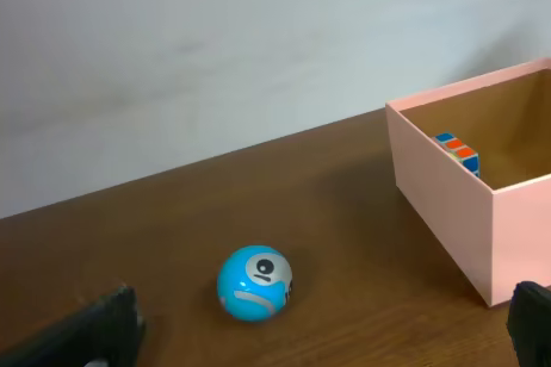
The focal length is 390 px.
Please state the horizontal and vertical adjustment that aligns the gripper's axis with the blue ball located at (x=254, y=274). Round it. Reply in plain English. The alignment correction needed for the blue ball located at (x=254, y=274) in the gripper's own frame is 5 cm left and 13 cm down.
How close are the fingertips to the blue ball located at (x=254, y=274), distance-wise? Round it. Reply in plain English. From the fingertips, the distance to the blue ball located at (x=254, y=274) comes to 20 cm.
